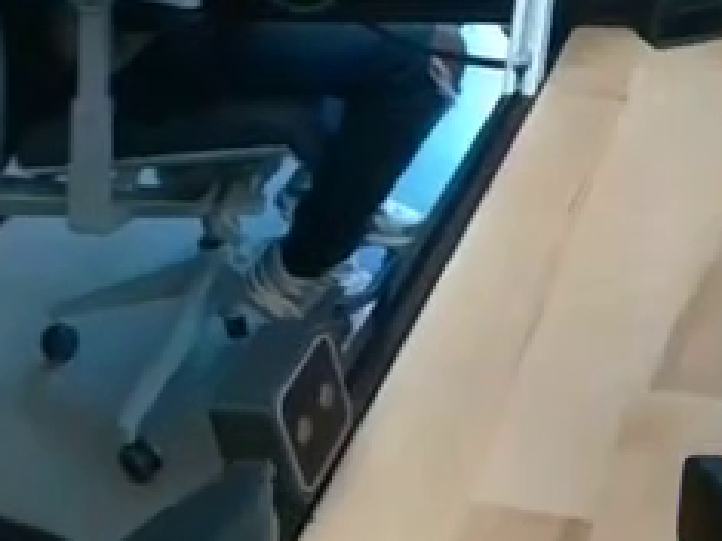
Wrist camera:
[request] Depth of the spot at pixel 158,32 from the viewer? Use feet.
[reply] Judging by eye, the spot at pixel 158,32 is 4.1 ft from the camera.
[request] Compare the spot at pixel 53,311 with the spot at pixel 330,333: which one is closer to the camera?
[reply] Depth-wise, of the spot at pixel 53,311 and the spot at pixel 330,333, the nearer is the spot at pixel 330,333.
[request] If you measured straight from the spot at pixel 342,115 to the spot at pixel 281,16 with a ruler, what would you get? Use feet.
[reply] The Euclidean distance from the spot at pixel 342,115 to the spot at pixel 281,16 measures 2.0 ft.
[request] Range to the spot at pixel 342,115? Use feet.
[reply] Along the camera's viewing axis, the spot at pixel 342,115 is 4.5 ft out.
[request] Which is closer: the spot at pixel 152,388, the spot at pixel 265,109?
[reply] Of the spot at pixel 265,109 and the spot at pixel 152,388, the one nearer the lens is the spot at pixel 265,109.
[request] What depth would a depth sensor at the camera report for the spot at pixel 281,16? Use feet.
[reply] The spot at pixel 281,16 lies at roughly 2.5 ft from the camera.
